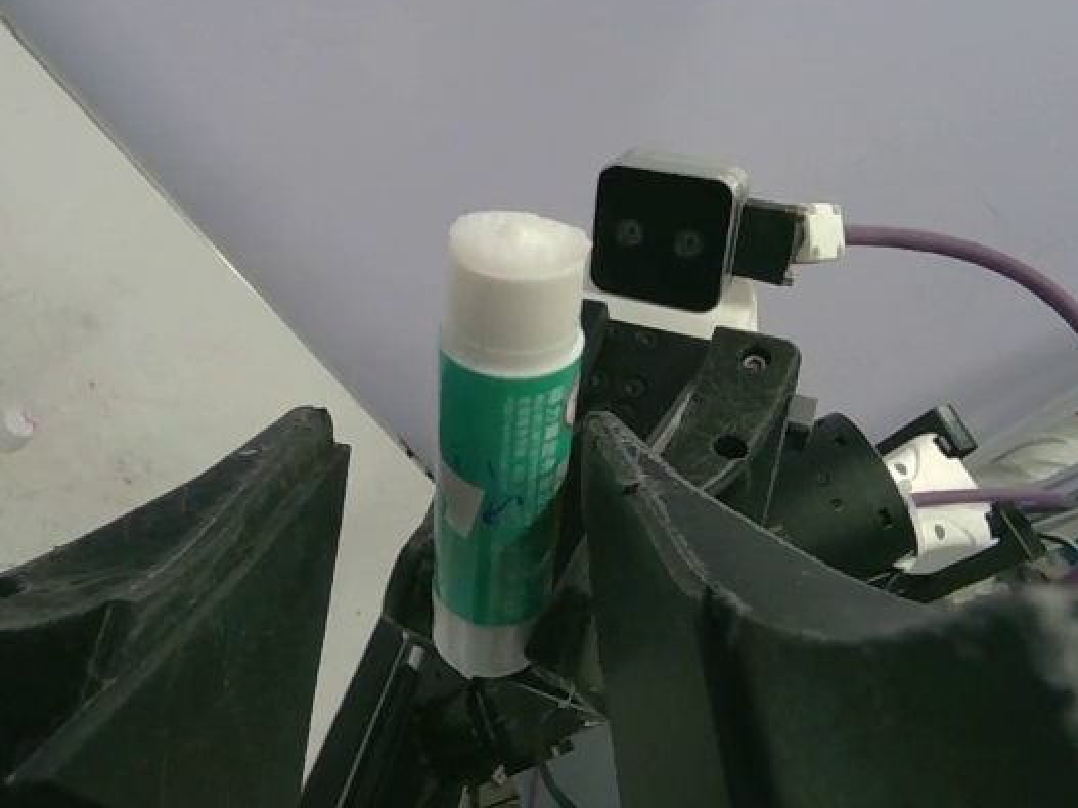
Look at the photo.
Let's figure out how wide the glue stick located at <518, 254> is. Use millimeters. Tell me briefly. I'd put it at 17mm.
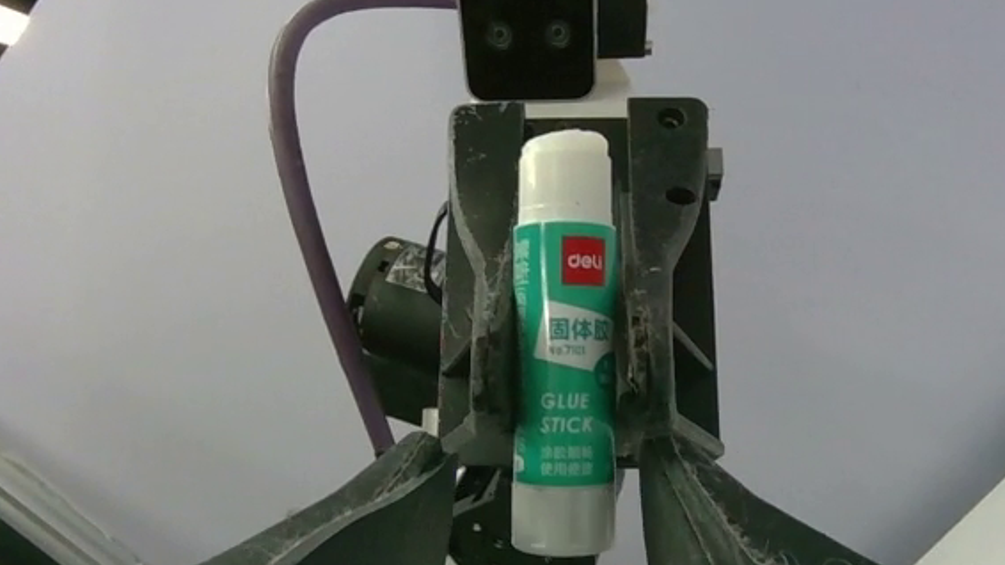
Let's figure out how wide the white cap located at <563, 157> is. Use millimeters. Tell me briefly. I'd put it at 17mm.
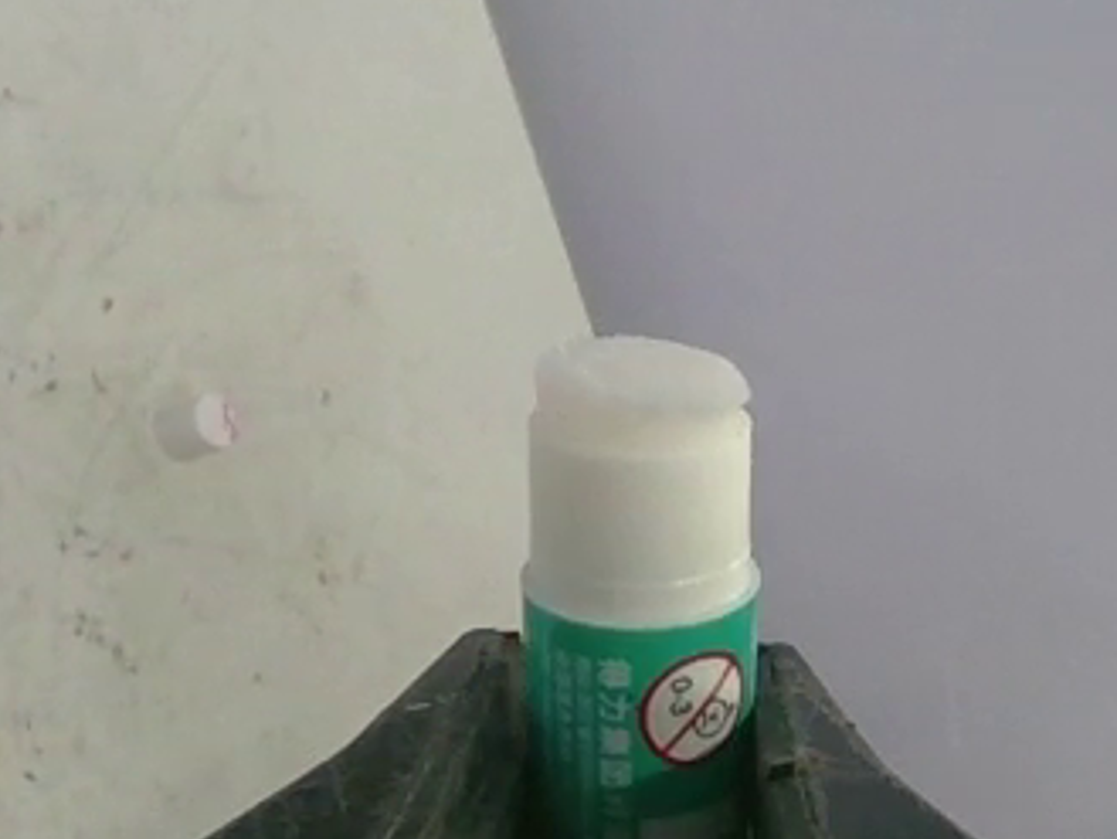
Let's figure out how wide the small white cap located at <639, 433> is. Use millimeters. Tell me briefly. I'd put it at 17mm.
